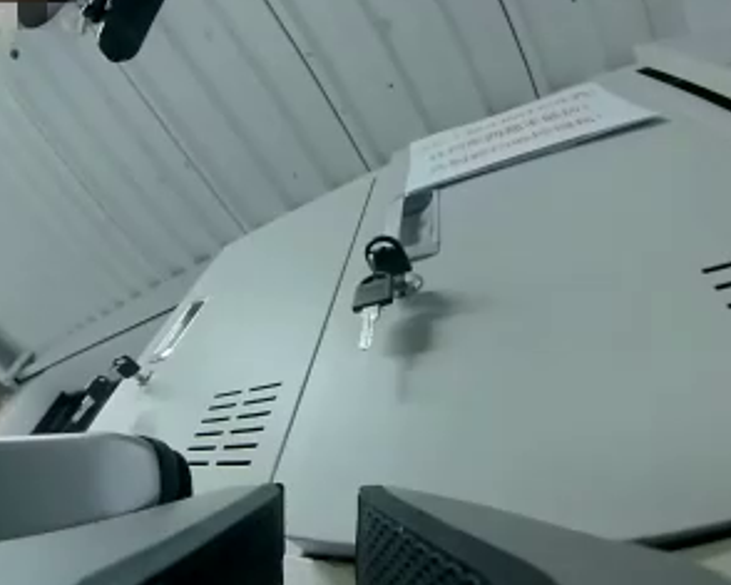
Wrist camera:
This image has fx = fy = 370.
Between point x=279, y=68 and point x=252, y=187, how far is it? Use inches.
22.5
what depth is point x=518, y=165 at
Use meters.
0.280
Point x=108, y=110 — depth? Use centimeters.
148.4
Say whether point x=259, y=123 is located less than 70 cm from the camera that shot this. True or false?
false
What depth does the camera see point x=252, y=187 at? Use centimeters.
170.1
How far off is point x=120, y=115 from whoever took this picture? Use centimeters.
150.0
